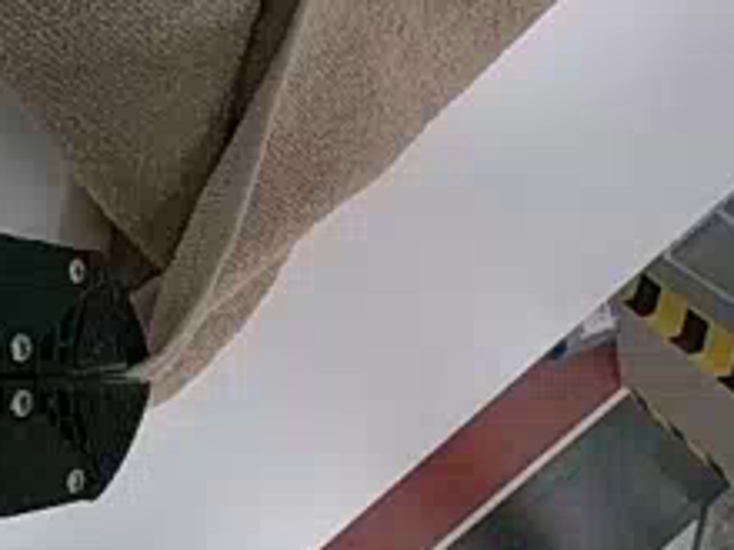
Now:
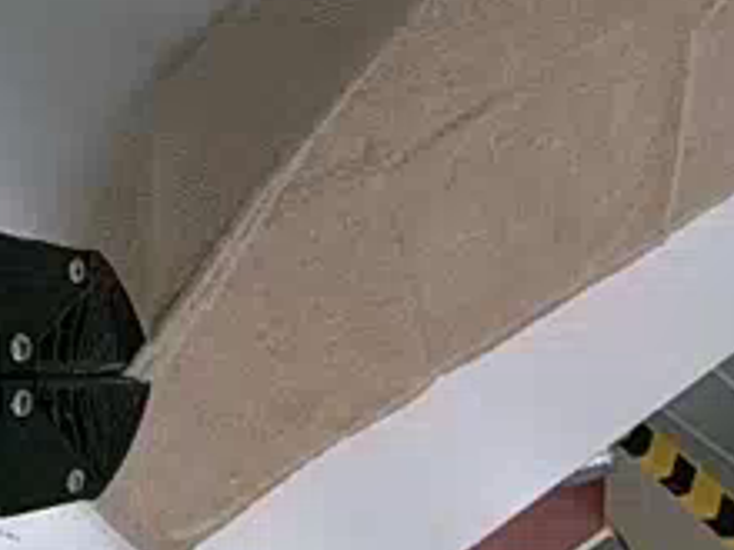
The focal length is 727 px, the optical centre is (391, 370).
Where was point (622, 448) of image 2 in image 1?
[627, 307]
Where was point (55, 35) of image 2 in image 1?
out of view
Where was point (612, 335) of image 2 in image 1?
[433, 288]
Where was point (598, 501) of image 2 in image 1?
[611, 363]
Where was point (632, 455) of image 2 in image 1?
[639, 314]
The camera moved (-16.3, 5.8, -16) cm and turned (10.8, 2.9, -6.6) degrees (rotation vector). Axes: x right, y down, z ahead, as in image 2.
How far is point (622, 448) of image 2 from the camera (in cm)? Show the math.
Match in image 1: (627, 307)
Lens distortion: small
With the camera's turn undone = (627, 307) rotated by (-10.8, -2.9, 6.6) degrees = (586, 469)
Shift in x = 586 - 622 = -36 px
Pixels from centre = 586 - 391 = 195 px
Depth = (focal length × move right - pixels from centre × move ahead) / shift = (727 × (-16.3) - 195 × (-16)) / (-36) = (-11850.1 - (-3120)) / (-36) = -8730.1 / (-36) = 242.5 cm
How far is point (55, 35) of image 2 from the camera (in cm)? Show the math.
Match in image 1: out of view, so can't triangulate
Depth ≈ 23.9 cm
